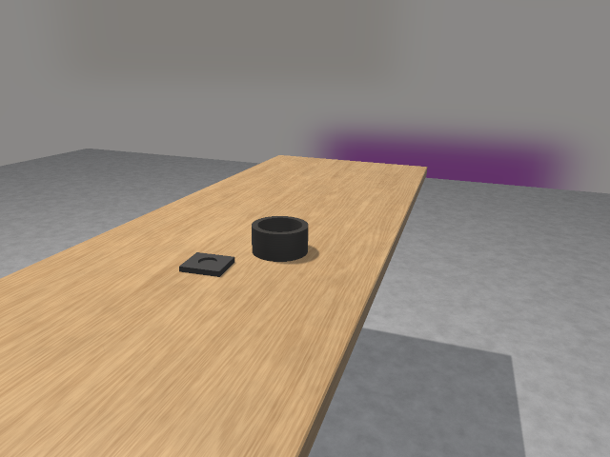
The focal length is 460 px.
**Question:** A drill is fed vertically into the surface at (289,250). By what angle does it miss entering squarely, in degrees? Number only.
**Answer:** 90

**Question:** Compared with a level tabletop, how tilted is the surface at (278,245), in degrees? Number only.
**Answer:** 90

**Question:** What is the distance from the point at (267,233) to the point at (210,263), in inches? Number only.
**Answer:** 4

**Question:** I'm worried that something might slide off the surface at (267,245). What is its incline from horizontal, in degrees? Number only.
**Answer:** 90

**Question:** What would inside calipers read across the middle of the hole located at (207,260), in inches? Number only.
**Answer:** 1

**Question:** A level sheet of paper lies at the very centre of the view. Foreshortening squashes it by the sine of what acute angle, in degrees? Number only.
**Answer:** 19

